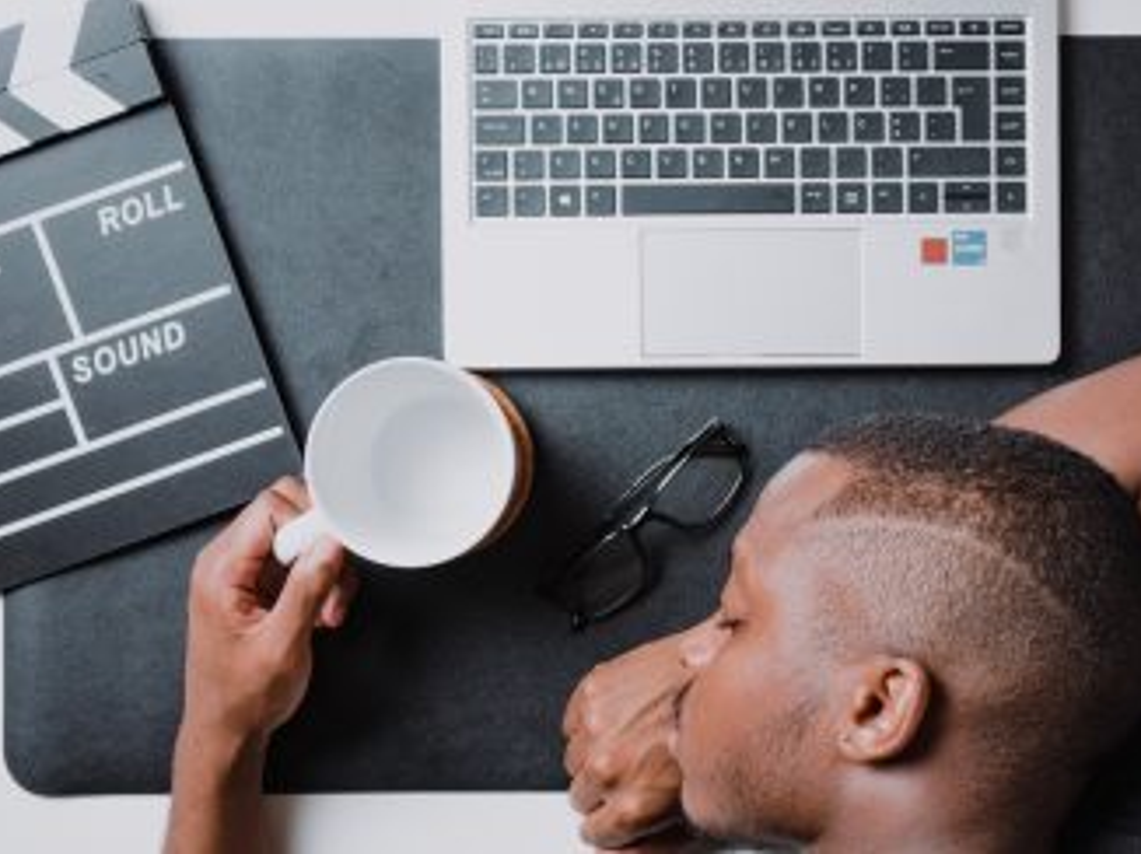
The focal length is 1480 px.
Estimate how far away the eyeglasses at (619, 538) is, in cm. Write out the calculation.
Opposite edges: (560, 610), (742, 437)
Physical size ≈ 15.5 cm
Size in the image = √((742 - 560)² + (610 - 437)²) = 251 px
Depth = focal length × physical size / size in the image = 1480 × 15.5 / 251 = 91.4 cm
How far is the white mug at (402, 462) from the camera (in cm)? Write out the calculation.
Opposite edges: (303, 462), (533, 462)
Physical size ≈ 13.5 cm
Size in the image = 533 - 303 = 230 px
Depth = focal length × physical size / size in the image = 1480 × 13.5 / 230 = 86.9 cm
